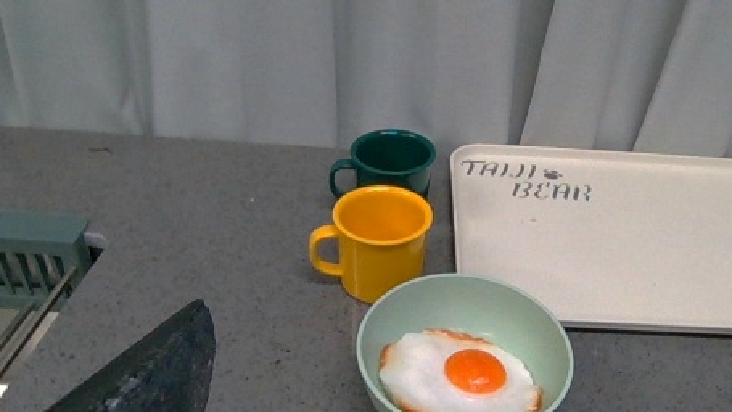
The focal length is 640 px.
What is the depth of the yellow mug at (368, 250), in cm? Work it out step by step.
Real span ≈ 9.3 cm
Edges: (343, 284), (412, 192)
Apparent span = sqrt((412 - 343)^2 + (284 - 192)^2) = 115 px
Depth = focal length * real span / apparent span = 640 * 9.3 / 115 = 51.8 cm
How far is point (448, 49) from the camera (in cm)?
65.7
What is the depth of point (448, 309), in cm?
46.0
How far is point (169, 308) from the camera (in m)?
0.499
